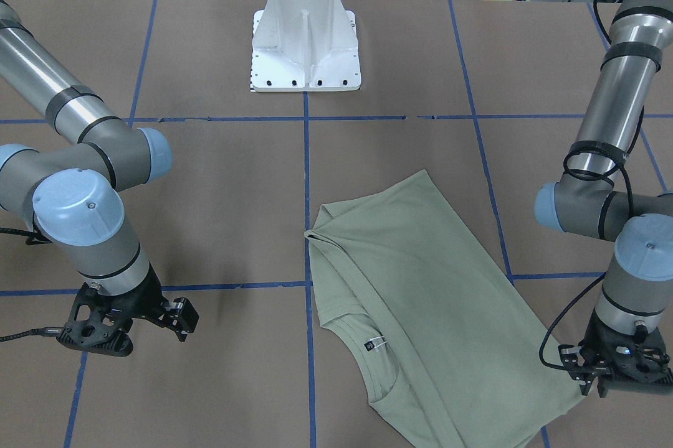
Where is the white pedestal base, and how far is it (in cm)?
(298, 45), 97.6 cm
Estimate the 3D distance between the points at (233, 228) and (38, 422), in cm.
46.2
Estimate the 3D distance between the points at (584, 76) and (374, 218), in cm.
70.0
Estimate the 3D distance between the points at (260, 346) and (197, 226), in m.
0.282
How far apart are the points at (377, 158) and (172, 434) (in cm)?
66.7
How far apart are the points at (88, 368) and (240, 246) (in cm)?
33.6
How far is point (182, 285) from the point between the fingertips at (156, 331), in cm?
14.6
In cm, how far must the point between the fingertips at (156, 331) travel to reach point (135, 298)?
15.9
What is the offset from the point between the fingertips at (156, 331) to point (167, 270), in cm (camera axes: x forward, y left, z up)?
14.7, 4.0, 8.2
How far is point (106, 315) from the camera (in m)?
0.524
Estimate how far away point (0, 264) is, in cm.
82.3
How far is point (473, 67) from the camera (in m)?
1.088
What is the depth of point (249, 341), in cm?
78.3
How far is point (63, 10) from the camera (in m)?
1.113
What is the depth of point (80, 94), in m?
0.603
